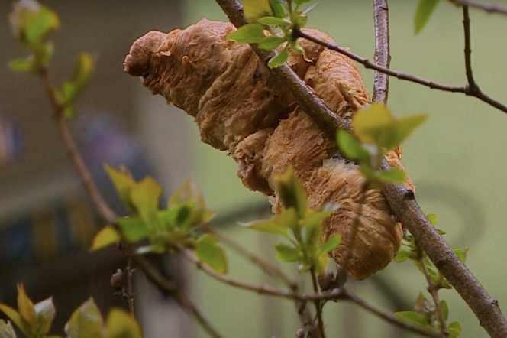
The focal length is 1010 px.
the brown stem at column 434, row 296 aperture needed	0.4 cm
distance camera to the thin twig at column 250, row 256	40.8 cm
object width the green leaf at column 291, row 192	1.0 cm
camera-to-pale green leaf at column 211, row 253 distance	40.8 cm
larger in reality the pale green leaf at column 211, row 253 or the small leaf cluster at column 162, row 220	the small leaf cluster
